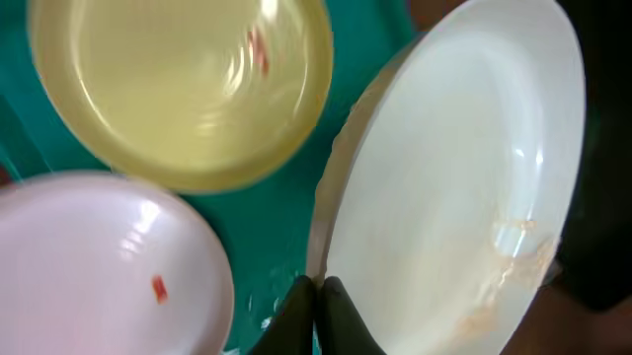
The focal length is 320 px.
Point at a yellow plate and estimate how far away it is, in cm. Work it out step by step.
Position in the image: (182, 89)
Edge pixels: (48, 96), (326, 96)
Apparent size = 326 - 48 = 278 px
Physical size ~ 18.6 cm
Depth = focal length * physical size / apparent size = 320 * 18.6 / 278 = 21.4 cm
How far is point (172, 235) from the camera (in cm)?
23.8
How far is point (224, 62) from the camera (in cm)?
23.4
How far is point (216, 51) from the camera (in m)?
0.23
